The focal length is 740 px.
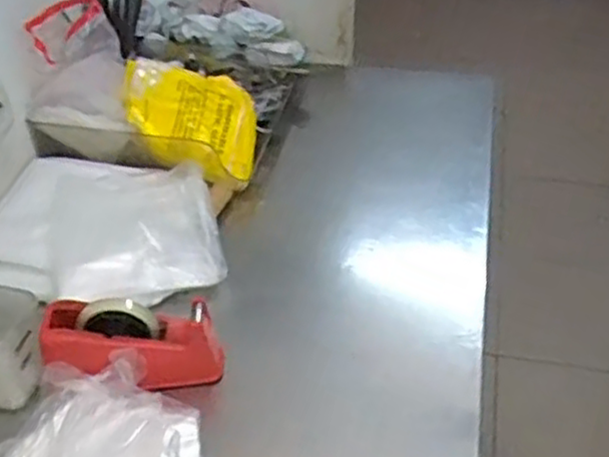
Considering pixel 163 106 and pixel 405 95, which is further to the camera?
pixel 405 95

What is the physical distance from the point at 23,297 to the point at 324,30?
0.793 metres

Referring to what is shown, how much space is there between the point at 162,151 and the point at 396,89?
47.2 cm

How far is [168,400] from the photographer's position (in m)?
0.827

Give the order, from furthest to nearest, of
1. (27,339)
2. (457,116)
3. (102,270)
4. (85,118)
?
(457,116)
(85,118)
(102,270)
(27,339)

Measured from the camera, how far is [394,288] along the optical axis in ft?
6.045

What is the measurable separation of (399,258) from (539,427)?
569 millimetres

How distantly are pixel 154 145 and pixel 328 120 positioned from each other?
1.173 ft

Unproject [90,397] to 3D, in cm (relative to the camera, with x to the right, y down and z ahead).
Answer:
(-22.4, 17.7, 77.4)

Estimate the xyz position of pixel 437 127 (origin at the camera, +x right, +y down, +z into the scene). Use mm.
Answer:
(230, -175, 1296)

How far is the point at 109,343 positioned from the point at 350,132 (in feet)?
2.173

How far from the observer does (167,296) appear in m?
0.944

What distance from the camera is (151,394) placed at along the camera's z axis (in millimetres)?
829

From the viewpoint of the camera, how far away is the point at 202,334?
2.689ft

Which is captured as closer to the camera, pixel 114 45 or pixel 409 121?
pixel 114 45

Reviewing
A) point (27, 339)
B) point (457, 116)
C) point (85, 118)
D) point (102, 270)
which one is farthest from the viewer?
point (457, 116)

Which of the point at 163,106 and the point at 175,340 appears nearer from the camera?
the point at 175,340

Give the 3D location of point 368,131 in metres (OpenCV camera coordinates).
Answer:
(0.113, -0.172, 1.324)

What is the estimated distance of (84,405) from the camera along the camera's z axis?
77.6 centimetres

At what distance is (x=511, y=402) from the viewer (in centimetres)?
186.8

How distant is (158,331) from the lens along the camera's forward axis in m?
0.824

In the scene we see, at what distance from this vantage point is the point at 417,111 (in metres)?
1.322

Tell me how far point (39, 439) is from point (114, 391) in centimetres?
9.2
